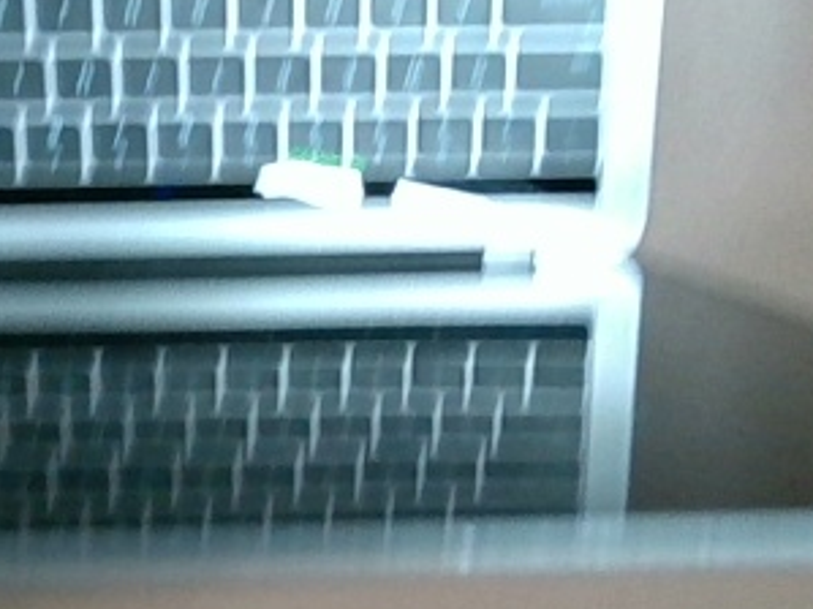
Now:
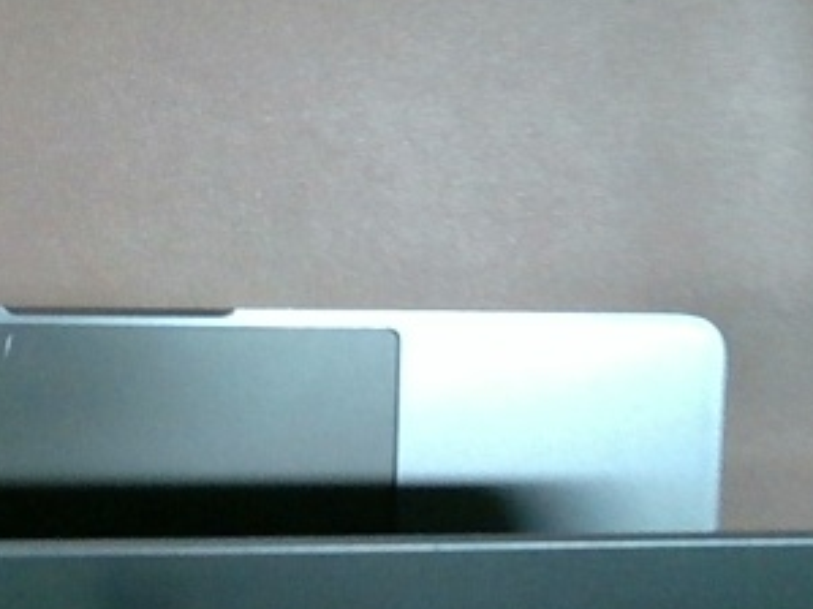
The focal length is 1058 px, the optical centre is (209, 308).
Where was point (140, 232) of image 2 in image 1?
out of view
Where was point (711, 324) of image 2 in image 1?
out of view
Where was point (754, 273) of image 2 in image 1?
out of view
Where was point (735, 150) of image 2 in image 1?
out of view
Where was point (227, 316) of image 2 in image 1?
out of view
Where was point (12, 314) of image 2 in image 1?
out of view
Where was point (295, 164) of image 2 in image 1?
out of view
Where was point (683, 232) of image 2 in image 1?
out of view
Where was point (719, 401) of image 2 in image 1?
out of view
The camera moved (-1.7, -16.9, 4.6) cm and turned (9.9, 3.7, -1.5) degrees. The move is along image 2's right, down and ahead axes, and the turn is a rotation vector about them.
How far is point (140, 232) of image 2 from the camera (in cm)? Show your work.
Same point in image 1: out of view, so can't triangulate
Depth ≈ 25.4 cm
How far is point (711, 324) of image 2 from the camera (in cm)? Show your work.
Same point in image 1: out of view, so can't triangulate
Depth ≈ 26.4 cm
